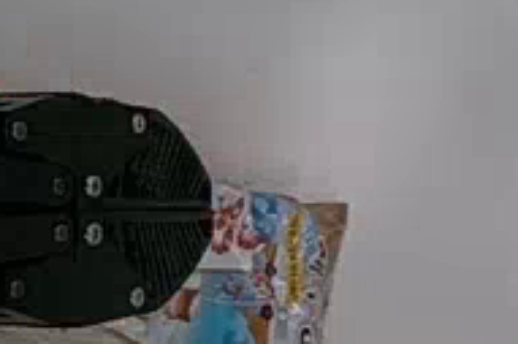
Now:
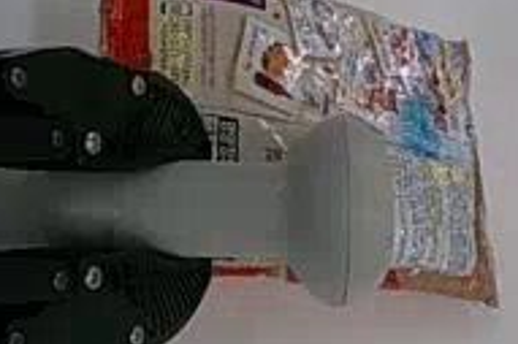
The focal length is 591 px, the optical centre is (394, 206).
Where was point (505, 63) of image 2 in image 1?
[435, 211]
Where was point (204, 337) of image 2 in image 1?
out of view
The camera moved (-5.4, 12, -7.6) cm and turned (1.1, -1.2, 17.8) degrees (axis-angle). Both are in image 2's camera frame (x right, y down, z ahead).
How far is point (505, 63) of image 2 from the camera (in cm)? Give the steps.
In image 1: (435, 211)
Lens distortion: small
Corrected for the turn = (435, 211) rotated by (-1.1, 1.2, -17.8) degrees = (449, 207)
Disparity in y = 207 − 63 = 144 px
Pixels from centre = 207 − 206 = 1 px
Depth = (focal length × move down − pixels from centre × move ahead) ÷ disparity = (591 × 12 − 1 × (-7.6)) ÷ 144 = (7092 − (-7.6)) ÷ 144 = 7099.6 ÷ 144 = 49.3 cm
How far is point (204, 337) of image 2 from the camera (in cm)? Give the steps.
In image 1: out of view, so can't triangulate
Depth ≈ 25.5 cm
